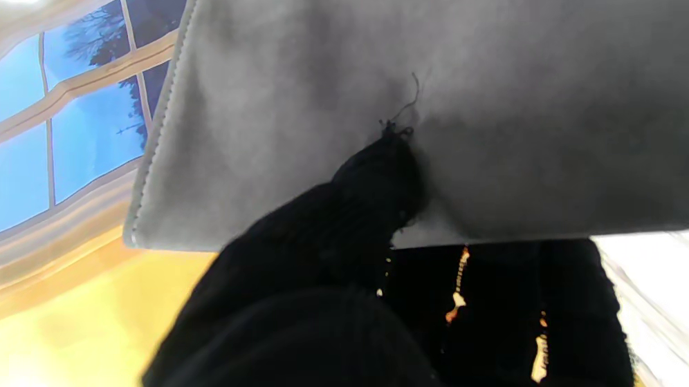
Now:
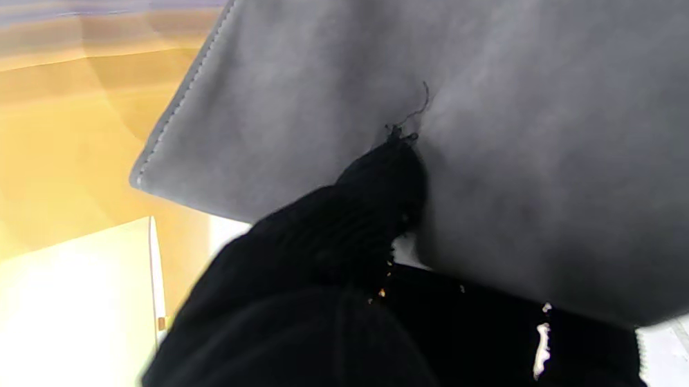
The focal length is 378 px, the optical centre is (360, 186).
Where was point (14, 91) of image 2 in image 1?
[130, 249]
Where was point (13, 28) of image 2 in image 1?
[119, 205]
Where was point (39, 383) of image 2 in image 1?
out of view
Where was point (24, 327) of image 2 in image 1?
out of view
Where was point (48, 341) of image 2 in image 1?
out of view
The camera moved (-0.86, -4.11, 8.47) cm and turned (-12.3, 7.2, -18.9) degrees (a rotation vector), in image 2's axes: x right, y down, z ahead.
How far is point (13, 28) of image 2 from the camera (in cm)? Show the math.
Match in image 1: (119, 205)
Lens distortion: too large to triangulate
Depth by eye ≈ 46.4 cm
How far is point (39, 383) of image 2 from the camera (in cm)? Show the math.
Match in image 1: out of view, so can't triangulate
Depth by eye ≈ 37.4 cm
